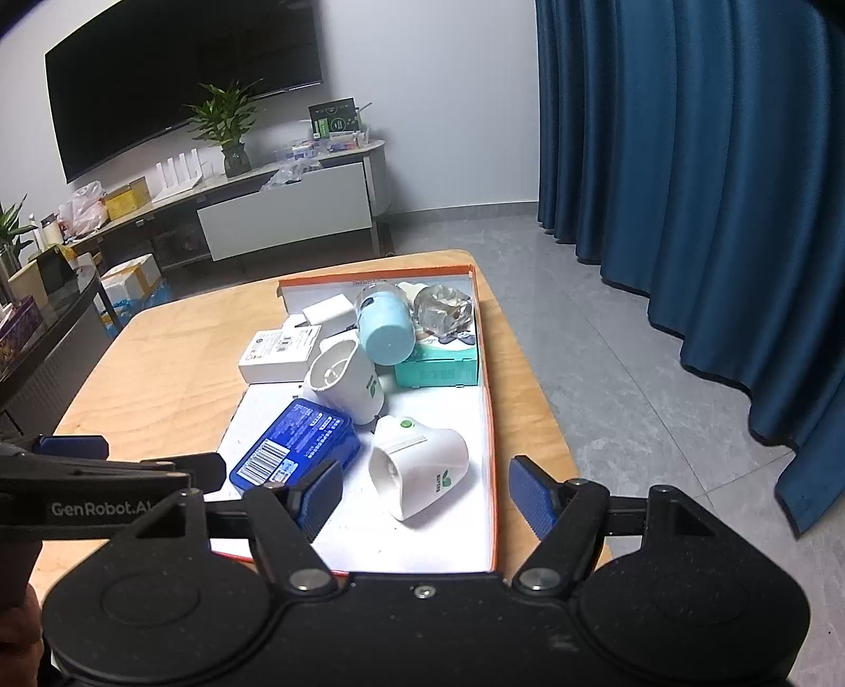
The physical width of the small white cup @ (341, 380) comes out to 0.062 metres.
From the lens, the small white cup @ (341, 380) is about 0.279 metres away.
